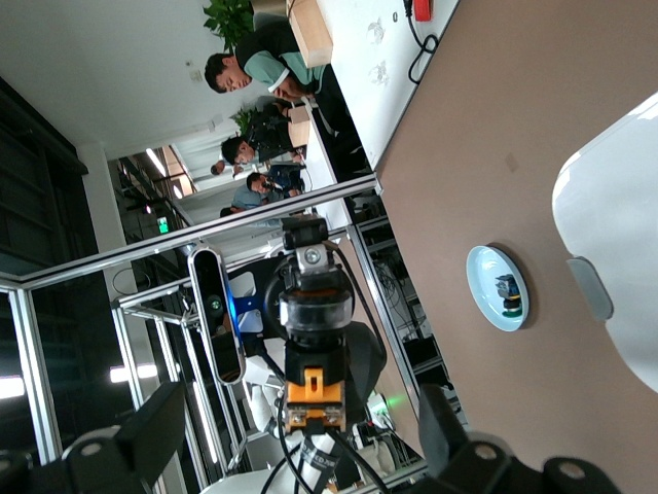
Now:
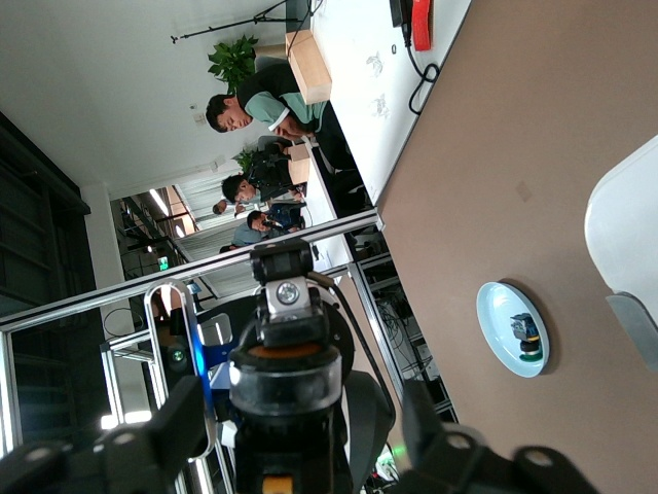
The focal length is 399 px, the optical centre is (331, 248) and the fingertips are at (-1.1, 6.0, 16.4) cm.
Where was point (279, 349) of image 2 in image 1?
[310, 292]
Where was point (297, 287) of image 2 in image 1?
[319, 251]
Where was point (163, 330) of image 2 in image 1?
[202, 284]
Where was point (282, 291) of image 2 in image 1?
[308, 254]
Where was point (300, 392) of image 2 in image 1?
[327, 316]
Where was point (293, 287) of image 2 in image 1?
[316, 251]
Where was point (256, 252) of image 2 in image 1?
[287, 226]
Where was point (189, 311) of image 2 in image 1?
[223, 269]
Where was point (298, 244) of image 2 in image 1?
[317, 220]
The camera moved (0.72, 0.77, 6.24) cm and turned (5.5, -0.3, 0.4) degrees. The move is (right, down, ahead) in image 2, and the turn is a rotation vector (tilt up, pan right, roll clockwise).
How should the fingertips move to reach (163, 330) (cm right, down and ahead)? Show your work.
Same point in image 1: (202, 284)
Lens distortion: small
With the camera's turn undone = (202, 284) rotated by (-5.5, 0.3, -0.4) degrees = (203, 324)
Shift in x = 203 - 163 = 40 px
Pixels from centre = 203 - 331 = -128 px
Depth = (focal length · move right - pixels from centre · move ahead) / shift = (399 · 0.72 - (-128) · 6.24) / 40 = (287.28 - (-798.72)) / 40 = 1086 / 40 = 27.1 cm
Right of the camera = (x - centre x) · depth / focal length = (163 - 331) · 27.1 / 399 = -11.4 cm
Down from the camera = (y - centre y) · depth / focal length = (330 - 248) · 27.1 / 399 = 5.6 cm
Offset = (right, down, depth) - fingertips = (-11.4, 5.6, 27.1) - (-1.1, 6.0, 16.4) = (-10.3, -0.4, 10.7) cm
Between the fingers? no
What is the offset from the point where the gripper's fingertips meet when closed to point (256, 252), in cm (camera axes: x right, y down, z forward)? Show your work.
Same point in image 1: (287, 226)
Lens distortion: small
With the camera's turn undone = (287, 226) rotated by (-5.5, 0.3, -0.4) degrees = (289, 265)
Shift in x = 289 - 256 = 33 px
Pixels from centre = 289 - 331 = -42 px
Depth = (focal length · move right - pixels from centre · move ahead) / shift = (399 · 0.72 - (-42) · 6.24) / 33 = (287.28 - (-262.08)) / 33 = 549.36 / 33 = 16.6 cm
Right of the camera = (x - centre x) · depth / focal length = (256 - 331) · 16.6 / 399 = -3.1 cm
Down from the camera = (y - centre y) · depth / focal length = (252 - 248) · 16.6 / 399 = 0.2 cm
Offset = (right, down, depth) - fingertips = (-3.1, 0.2, 16.6) - (-1.1, 6.0, 16.4) = (-2.0, -5.8, 0.2) cm
Between the fingers? no
